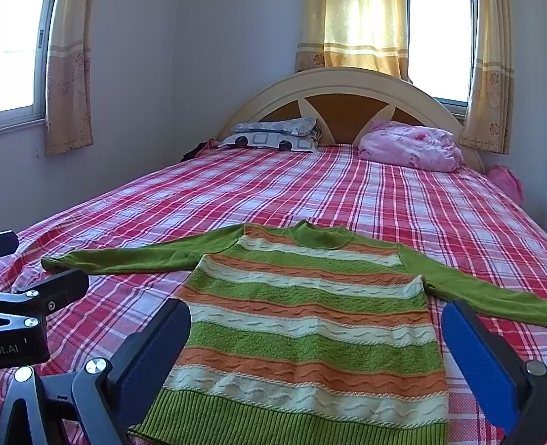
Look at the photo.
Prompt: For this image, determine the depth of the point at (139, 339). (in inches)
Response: 3.4 in

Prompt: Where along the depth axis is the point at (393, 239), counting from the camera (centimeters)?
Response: 67.0 cm

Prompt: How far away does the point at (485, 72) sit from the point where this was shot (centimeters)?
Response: 139.4 cm

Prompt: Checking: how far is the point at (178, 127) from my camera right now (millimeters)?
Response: 2368 mm

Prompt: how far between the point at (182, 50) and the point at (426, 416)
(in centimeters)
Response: 265.7 cm

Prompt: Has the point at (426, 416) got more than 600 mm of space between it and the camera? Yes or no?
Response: no

